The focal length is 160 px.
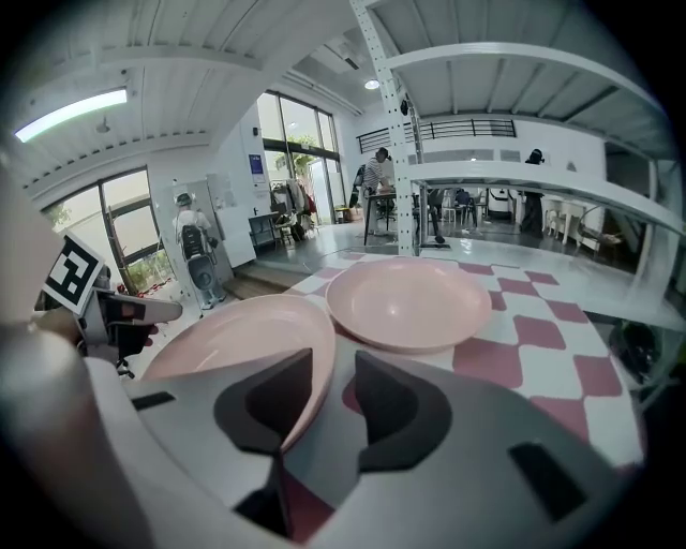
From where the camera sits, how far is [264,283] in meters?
2.067

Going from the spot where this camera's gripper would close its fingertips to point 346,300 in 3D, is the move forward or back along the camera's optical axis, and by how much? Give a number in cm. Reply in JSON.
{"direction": "forward", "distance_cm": 17.3}

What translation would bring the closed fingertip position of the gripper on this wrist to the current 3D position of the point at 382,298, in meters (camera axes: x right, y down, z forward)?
(0.091, -0.009, 0.172)

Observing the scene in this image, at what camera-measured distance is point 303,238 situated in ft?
12.551

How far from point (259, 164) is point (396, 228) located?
3302mm

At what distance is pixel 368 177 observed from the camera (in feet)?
8.373

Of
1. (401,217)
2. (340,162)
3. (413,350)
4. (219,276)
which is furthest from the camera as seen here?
(340,162)

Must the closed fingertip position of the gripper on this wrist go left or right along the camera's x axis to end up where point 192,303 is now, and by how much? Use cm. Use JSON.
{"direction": "left", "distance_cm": 225.5}

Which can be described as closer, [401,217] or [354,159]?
[401,217]

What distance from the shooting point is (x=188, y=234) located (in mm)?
1579

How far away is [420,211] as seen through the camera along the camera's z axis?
954 millimetres

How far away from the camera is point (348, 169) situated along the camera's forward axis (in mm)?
5495

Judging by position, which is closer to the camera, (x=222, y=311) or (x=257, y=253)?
(x=222, y=311)

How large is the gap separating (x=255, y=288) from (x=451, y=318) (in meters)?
2.234

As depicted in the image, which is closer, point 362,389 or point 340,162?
point 362,389

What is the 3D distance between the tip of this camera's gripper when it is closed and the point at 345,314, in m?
0.142

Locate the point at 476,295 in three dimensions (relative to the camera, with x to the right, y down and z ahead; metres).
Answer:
(0.207, 0.031, 0.192)

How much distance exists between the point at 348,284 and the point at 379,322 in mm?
105

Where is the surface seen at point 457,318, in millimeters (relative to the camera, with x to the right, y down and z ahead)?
(174, 64, 194)

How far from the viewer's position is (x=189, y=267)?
1.635 m

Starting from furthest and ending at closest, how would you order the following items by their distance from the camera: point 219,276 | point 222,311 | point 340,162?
point 340,162 > point 219,276 > point 222,311

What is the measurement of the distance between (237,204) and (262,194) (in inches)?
25.82

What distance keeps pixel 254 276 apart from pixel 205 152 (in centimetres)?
249.5

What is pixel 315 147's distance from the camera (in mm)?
4510

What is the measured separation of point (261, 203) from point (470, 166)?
12.001ft

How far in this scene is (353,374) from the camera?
0.152 meters

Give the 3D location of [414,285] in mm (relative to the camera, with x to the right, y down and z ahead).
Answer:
(155, 23, 298)
